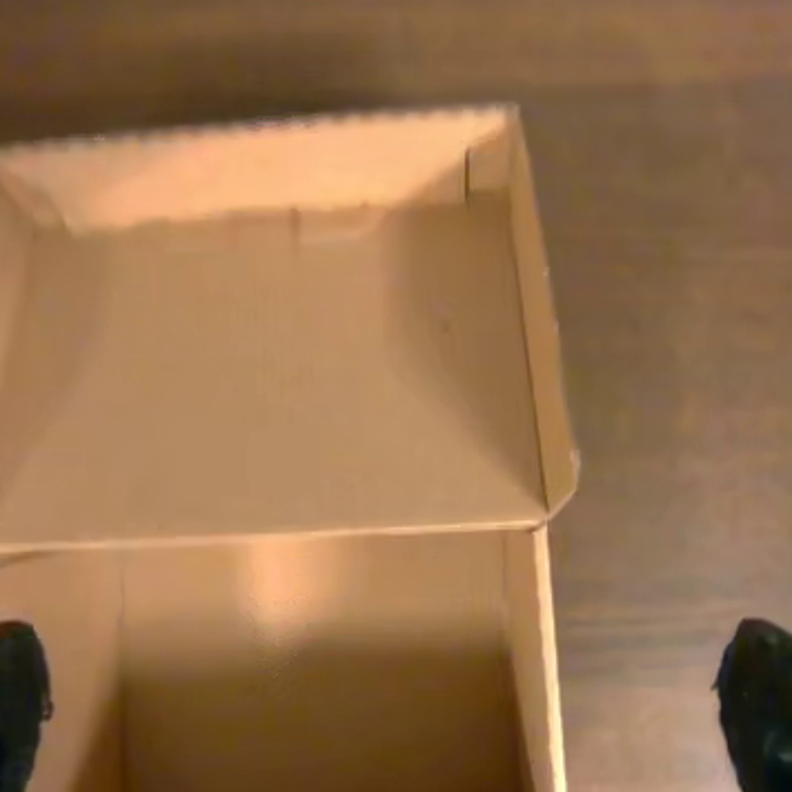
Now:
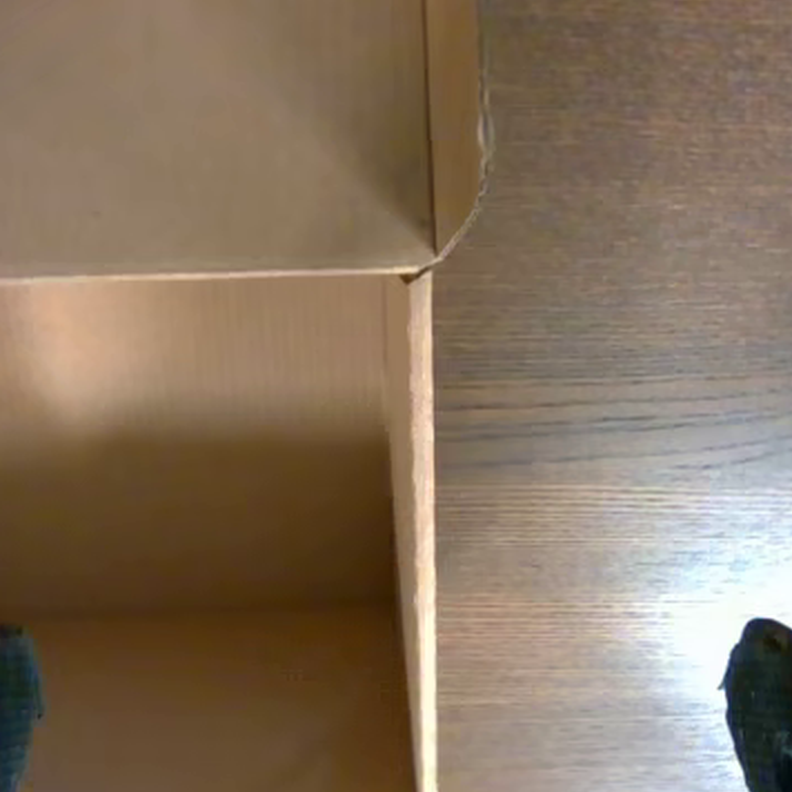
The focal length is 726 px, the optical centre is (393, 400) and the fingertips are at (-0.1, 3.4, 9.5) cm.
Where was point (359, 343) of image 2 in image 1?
[486, 578]
